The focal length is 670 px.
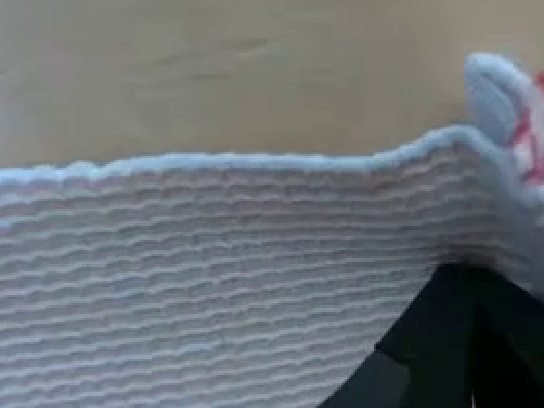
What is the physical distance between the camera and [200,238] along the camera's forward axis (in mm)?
107

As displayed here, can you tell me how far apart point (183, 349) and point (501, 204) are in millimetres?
58

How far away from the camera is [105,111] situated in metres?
0.10

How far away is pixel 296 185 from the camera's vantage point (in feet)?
0.33

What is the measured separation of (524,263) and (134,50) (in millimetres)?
64

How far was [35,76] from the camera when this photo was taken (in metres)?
0.10

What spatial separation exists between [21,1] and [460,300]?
0.07 meters

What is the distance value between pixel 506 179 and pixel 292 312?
0.04 meters

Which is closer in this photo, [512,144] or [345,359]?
[512,144]

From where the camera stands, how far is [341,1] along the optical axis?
8.9 cm

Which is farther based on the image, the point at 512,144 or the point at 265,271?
the point at 265,271

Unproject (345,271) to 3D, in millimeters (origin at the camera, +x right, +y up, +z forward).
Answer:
(12, -11, 106)

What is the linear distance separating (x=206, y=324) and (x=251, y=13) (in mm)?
51

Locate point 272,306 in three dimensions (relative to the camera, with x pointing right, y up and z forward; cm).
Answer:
(0.1, -1.7, 11.1)

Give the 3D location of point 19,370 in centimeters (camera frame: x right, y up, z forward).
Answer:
(-4.0, -2.7, 11.9)

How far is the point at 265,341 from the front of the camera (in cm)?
11.4

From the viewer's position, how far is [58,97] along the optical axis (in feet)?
0.32

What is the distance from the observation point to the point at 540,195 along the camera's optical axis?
88 millimetres

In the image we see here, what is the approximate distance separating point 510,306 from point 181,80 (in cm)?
5.5

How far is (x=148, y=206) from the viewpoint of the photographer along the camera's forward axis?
10.4 centimetres
